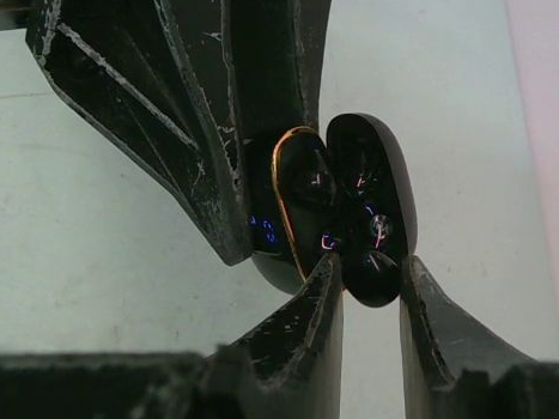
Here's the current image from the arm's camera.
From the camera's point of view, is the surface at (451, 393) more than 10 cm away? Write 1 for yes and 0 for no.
0
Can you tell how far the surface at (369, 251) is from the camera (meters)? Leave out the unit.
0.139
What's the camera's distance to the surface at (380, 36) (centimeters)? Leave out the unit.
54.6
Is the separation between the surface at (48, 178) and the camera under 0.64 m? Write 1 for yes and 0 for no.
1
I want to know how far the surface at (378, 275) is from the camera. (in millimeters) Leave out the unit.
135
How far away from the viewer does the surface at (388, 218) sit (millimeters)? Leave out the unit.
142
